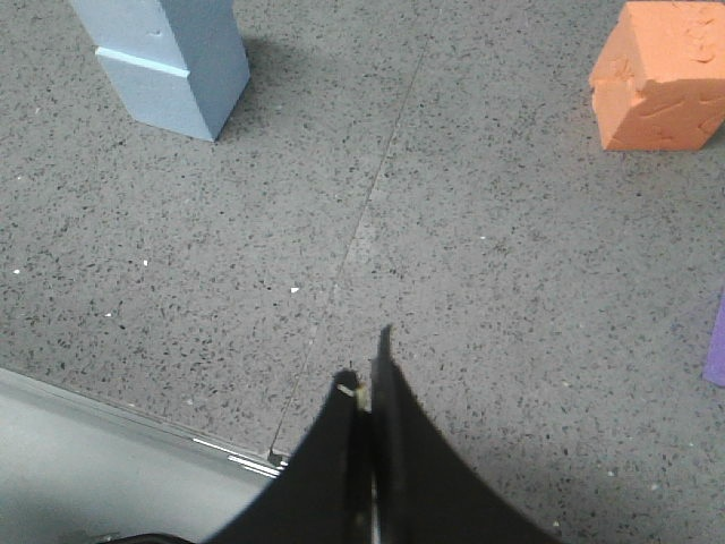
* **the point at (x=177, y=419) depth (from camera):** 28.5 cm
* **sensor-to-point at (x=124, y=397) distance:** 29.1 cm
* **depth to the point at (x=382, y=364):** 11.5 cm
* **the point at (x=171, y=23) distance from viewpoint:** 28.6 cm
* **distance from the point at (x=271, y=262) to the point at (x=177, y=419):** 9.7 cm
* **the point at (x=271, y=262) depth:** 32.3 cm
